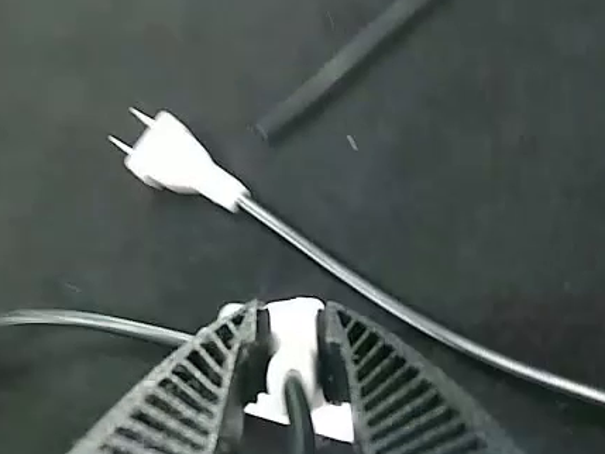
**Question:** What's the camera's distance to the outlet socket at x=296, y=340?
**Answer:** 12.8 cm

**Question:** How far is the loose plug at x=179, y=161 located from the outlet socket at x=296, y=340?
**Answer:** 11.0 cm

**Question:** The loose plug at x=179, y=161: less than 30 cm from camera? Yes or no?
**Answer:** yes

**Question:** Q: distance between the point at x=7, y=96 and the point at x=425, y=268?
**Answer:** 18.9 cm

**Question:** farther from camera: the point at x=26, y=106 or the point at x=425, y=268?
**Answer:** the point at x=26, y=106

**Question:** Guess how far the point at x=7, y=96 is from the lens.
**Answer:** 27.1 cm

